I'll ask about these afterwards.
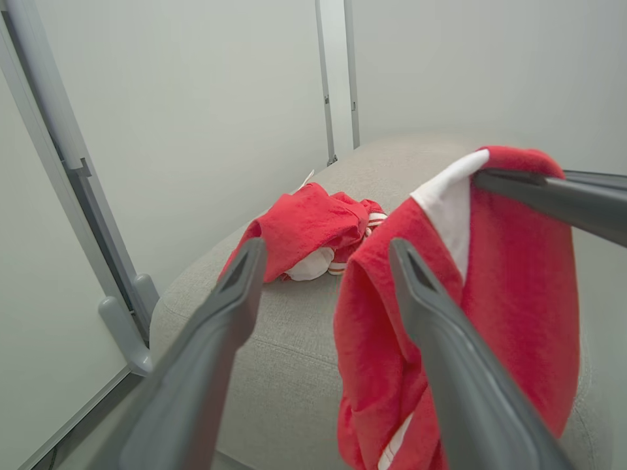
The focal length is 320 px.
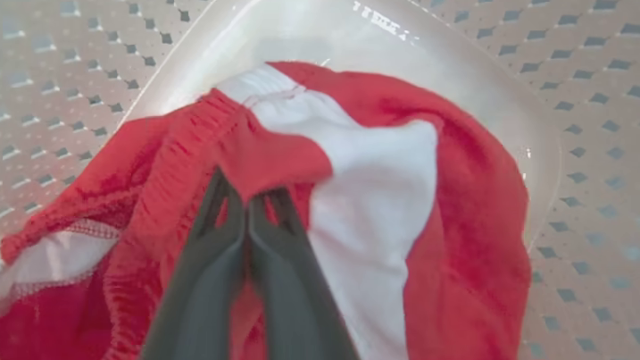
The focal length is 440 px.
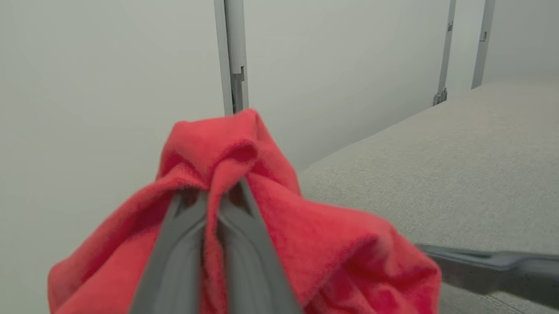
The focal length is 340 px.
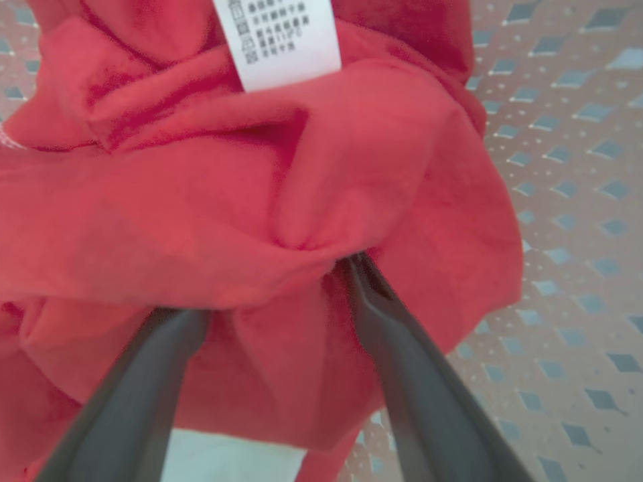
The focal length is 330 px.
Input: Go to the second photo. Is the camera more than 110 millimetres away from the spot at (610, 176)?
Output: yes
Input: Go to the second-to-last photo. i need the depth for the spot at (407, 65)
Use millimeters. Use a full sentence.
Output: The camera is separated from the spot at (407, 65) by 1309 millimetres.
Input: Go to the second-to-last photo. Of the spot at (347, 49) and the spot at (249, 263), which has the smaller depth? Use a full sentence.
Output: In the depth comparison of the spot at (347, 49) and the spot at (249, 263), the closer one is the spot at (249, 263).
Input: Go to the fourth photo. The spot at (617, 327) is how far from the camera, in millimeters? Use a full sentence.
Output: The range from the camera to the spot at (617, 327) is 93 millimetres.
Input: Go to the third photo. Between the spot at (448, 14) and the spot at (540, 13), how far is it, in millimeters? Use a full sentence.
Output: From the spot at (540, 13) to the spot at (448, 14) it is 301 millimetres.
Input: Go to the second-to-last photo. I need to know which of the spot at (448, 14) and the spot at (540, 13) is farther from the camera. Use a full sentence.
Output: In terms of distance to the camera, between the spot at (448, 14) and the spot at (540, 13) the larger belongs to the spot at (448, 14).
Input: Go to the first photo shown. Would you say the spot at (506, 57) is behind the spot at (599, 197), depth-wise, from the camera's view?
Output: yes
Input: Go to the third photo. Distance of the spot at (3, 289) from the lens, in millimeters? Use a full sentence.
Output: The spot at (3, 289) appears at a camera distance of 521 millimetres.
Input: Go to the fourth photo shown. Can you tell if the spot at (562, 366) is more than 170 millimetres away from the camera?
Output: no
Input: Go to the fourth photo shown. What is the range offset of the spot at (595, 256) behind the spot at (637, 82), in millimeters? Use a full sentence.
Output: How much farther the spot at (595, 256) is than the spot at (637, 82) from the camera: 21 millimetres.
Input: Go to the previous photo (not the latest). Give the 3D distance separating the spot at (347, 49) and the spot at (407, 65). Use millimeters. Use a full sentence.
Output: The distance from the spot at (347, 49) to the spot at (407, 65) is 387 millimetres.
